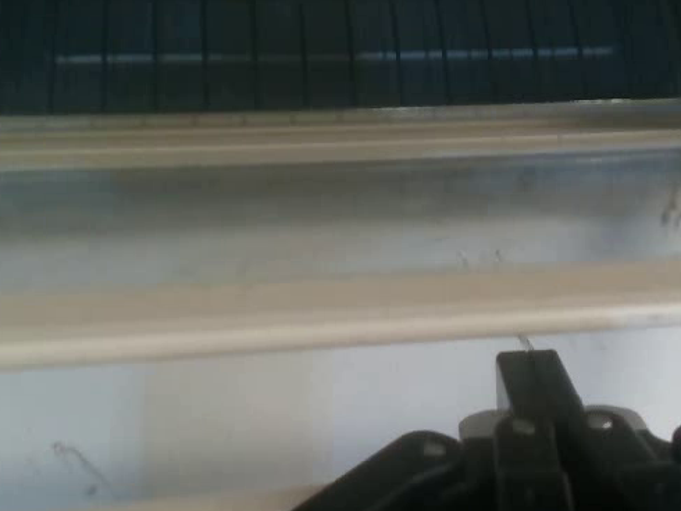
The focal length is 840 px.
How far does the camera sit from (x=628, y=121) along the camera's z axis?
42.6 centimetres

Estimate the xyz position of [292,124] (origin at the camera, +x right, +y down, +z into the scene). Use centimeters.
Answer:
(-2.3, -6.2, 40.0)

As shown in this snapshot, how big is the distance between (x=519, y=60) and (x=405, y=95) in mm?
66

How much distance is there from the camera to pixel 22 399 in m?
0.381

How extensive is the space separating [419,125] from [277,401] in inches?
5.79

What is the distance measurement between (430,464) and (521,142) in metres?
0.313

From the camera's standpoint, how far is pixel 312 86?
439 millimetres

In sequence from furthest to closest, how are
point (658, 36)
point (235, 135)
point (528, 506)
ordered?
point (658, 36) > point (235, 135) > point (528, 506)

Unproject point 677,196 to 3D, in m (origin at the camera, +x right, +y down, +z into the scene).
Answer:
(0.175, -0.031, 0.433)

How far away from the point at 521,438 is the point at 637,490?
0.022 meters

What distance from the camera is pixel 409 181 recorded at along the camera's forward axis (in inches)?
16.94

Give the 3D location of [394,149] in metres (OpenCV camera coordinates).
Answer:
(0.026, -0.052, 0.410)

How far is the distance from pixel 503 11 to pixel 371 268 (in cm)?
16.6

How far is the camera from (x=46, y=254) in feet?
1.339

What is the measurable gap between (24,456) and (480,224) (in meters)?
0.236

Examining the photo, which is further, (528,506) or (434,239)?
(434,239)

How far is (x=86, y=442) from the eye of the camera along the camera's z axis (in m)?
0.375

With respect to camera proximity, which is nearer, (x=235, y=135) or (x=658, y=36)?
(x=235, y=135)

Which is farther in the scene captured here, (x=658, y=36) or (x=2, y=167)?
(x=658, y=36)

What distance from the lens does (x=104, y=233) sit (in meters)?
0.413

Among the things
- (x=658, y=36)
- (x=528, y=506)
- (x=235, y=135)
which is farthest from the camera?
(x=658, y=36)

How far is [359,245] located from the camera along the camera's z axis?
416mm

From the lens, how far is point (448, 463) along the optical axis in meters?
0.128
